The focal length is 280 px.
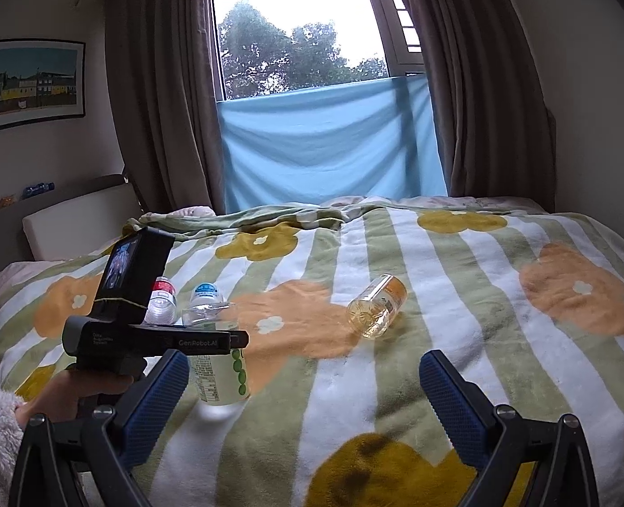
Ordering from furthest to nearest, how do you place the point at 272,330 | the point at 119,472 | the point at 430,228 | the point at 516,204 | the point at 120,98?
the point at 120,98 > the point at 516,204 > the point at 430,228 > the point at 272,330 > the point at 119,472

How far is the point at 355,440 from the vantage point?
19.3 centimetres

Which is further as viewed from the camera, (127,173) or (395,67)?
(127,173)

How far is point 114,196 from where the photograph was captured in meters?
1.05

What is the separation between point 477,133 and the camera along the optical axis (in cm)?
92.1

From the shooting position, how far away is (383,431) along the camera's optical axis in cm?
20.3

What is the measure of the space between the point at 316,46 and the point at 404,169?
0.77 m

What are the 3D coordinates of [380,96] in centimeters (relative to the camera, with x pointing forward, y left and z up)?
(111.4, -32.4, 73.7)

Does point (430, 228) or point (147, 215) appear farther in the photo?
point (147, 215)

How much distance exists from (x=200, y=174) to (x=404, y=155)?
0.95 meters

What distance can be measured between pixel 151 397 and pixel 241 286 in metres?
0.49

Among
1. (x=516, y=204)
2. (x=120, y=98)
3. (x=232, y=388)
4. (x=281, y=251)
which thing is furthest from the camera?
(x=120, y=98)

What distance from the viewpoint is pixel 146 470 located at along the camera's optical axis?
166 mm

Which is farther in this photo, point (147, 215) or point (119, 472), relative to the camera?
point (147, 215)

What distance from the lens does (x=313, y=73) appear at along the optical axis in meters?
1.15

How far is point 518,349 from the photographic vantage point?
0.26 metres

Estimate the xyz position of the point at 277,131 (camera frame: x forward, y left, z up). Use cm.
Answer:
(122.8, 16.3, 59.0)

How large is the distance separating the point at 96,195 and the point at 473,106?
166.5 centimetres

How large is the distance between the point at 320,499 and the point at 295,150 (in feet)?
4.26

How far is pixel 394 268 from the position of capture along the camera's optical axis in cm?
52.1

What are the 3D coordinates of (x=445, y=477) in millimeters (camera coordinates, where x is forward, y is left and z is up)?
(145, -111, -175)

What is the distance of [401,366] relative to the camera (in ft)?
0.90

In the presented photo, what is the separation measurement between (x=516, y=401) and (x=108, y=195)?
1496mm
